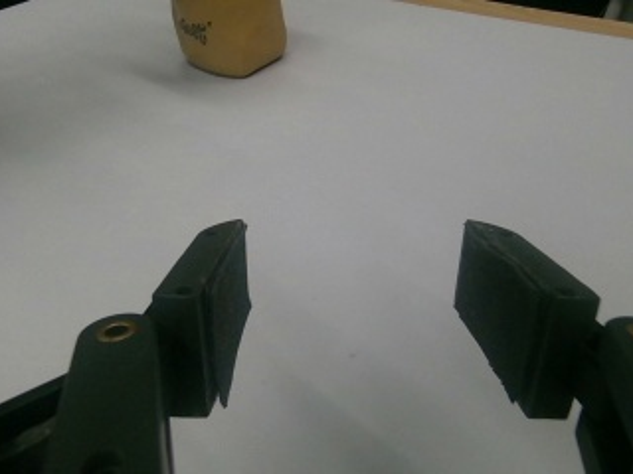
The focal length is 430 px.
- Work out how far point column 481, row 419 is from the camera's viewpoint. Report lengths in centimetres. Tell me briefly.
- Looks like 13.5 centimeters.
- I want to know how far point column 554, row 255 is from the camera. Report lengths in centimetres. Tell me briefly.
- Approximately 17.7 centimeters.
- Checking: how far is point column 497, row 188 from my camera right now in centimetres? Tell me briefly.
- Point column 497, row 188 sits about 21.0 centimeters away.
- Could you work out the distance between point column 301, row 419 and point column 497, row 188 in centimetres? Tell me briefly.
- I'd say 14.3 centimeters.
- What's farther from the viewpoint: point column 301, row 419 or point column 281, row 206? Tell me briefly.
- Point column 281, row 206 is deeper.
